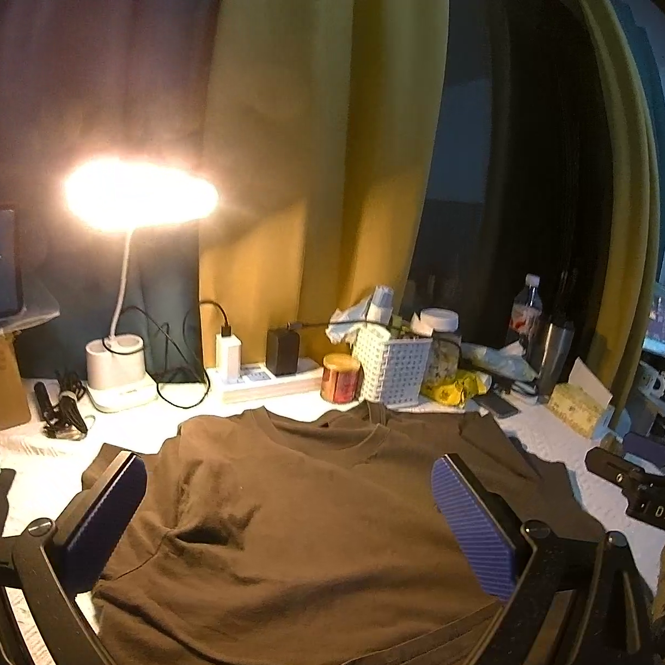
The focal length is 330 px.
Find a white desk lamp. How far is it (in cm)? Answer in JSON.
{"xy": [116, 195], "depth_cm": 25.7}
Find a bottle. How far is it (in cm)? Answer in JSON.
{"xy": [528, 303], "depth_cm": 57.1}
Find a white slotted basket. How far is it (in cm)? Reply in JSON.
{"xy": [395, 365], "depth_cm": 46.5}
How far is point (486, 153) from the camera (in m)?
0.789
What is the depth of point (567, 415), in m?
0.449
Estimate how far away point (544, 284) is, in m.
0.841
